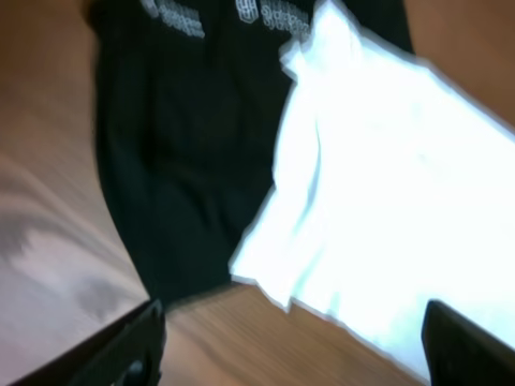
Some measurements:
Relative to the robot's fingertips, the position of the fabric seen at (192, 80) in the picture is higher.
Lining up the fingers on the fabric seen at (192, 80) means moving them 12.0 cm to the left and 1.3 cm up.
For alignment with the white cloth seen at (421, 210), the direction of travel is right.
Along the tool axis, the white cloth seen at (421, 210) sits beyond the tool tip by 28.3 cm.
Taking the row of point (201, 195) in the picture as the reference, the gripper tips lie below it.
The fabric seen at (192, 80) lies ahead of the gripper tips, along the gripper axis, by 34.4 cm.
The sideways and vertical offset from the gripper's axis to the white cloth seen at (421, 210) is 14.4 cm to the right and 12.2 cm down.
